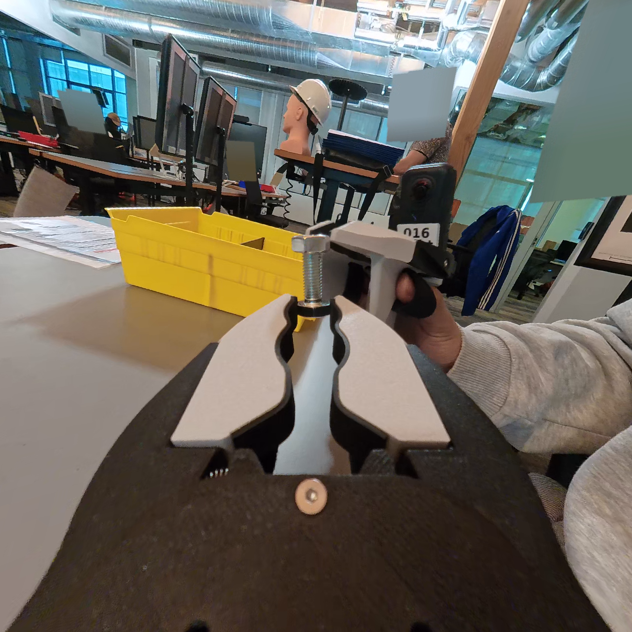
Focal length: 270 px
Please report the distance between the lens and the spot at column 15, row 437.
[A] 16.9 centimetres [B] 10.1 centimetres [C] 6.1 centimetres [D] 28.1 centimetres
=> [A] 16.9 centimetres
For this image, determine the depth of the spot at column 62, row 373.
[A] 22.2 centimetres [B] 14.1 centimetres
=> [A] 22.2 centimetres
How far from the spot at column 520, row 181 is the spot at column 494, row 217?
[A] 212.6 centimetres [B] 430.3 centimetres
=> [B] 430.3 centimetres
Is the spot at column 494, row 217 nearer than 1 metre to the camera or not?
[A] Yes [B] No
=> [B] No
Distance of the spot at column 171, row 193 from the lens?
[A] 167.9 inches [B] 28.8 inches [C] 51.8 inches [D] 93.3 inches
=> [D] 93.3 inches
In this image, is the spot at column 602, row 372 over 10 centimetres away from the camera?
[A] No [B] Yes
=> [B] Yes
